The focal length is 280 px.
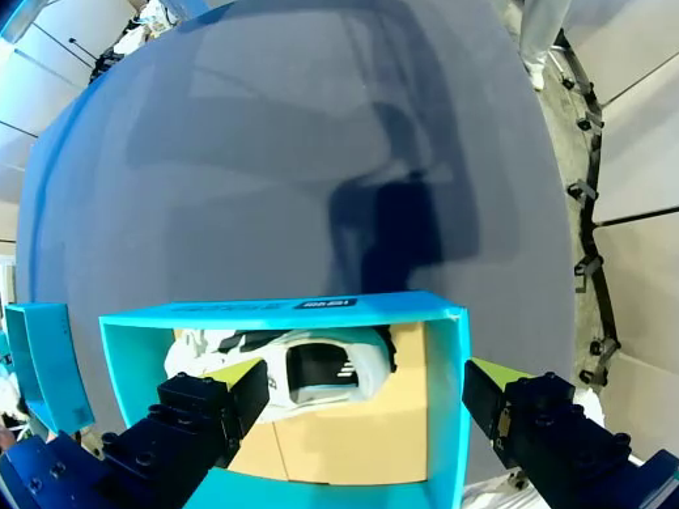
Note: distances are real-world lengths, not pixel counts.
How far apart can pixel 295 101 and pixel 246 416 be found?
38.8cm

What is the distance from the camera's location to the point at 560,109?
3.275 ft

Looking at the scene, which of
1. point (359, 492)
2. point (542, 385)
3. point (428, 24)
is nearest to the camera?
point (542, 385)

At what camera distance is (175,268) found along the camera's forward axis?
36.2cm

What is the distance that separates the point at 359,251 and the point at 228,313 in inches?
6.58

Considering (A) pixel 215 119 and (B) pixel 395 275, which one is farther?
(A) pixel 215 119

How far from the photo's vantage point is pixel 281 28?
1.207ft

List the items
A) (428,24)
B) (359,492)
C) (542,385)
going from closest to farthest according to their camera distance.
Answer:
(542,385) < (359,492) < (428,24)

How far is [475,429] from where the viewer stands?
29.6cm

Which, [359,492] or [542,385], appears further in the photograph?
[359,492]

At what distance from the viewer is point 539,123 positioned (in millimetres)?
310

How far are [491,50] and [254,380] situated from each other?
1.780 ft

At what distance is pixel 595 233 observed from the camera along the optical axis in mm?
849

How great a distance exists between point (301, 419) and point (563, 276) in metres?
0.416

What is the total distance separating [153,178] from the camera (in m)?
0.378

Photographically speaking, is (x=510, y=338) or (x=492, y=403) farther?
(x=510, y=338)

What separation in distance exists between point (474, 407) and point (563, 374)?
36.6 centimetres

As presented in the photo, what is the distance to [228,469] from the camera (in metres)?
0.329

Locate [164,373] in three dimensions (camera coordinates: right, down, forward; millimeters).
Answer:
(-255, 166, 311)

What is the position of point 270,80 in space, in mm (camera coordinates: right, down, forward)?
(-115, -270, 361)

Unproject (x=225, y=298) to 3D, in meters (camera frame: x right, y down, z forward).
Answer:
(-0.154, 0.059, 0.348)

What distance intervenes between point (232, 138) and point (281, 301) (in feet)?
0.812

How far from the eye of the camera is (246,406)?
0.089 metres
